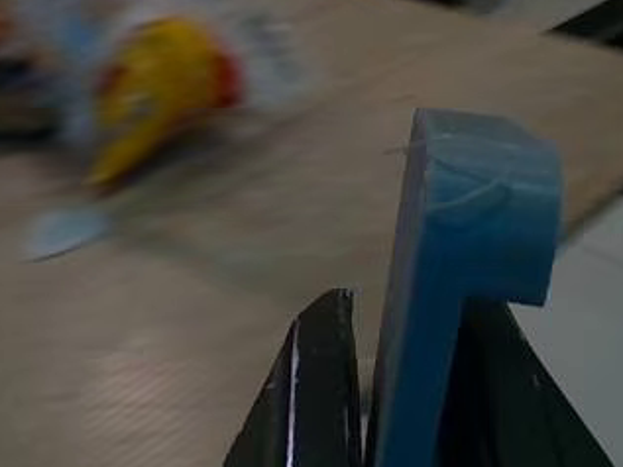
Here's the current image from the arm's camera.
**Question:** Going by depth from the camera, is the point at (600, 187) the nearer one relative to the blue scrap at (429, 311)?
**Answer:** No

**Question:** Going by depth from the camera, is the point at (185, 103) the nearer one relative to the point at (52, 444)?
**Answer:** No

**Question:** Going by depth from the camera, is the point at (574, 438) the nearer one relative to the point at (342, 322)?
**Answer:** Yes

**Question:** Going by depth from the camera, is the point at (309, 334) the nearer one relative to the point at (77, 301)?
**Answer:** Yes

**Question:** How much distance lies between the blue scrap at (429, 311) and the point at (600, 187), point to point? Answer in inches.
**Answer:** About 9.6 inches

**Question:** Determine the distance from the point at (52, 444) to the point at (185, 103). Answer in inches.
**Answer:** About 6.0 inches

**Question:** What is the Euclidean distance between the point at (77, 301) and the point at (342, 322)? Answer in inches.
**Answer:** About 8.5 inches

